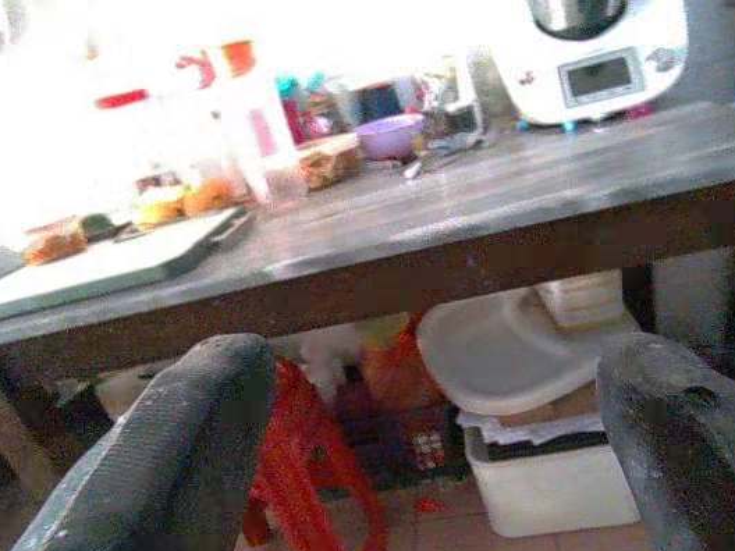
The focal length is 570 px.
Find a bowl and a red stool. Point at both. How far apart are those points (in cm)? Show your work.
Bowl: pixel (386, 138), depth ≈ 97.7 cm
Red stool: pixel (302, 427), depth ≈ 86.9 cm
Difference across the image ≈ 49.7 cm
Depth difference = 97.7 - 86.9 = 10.8 cm
Total distance = √(difference across the image² + depth difference²) = √(49.7² + 10.8²) = 50.9 cm
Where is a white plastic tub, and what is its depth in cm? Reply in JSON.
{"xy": [574, 490], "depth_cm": 98.4}
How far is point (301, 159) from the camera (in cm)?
91.7
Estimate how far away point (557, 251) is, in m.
0.58
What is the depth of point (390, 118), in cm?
104.6
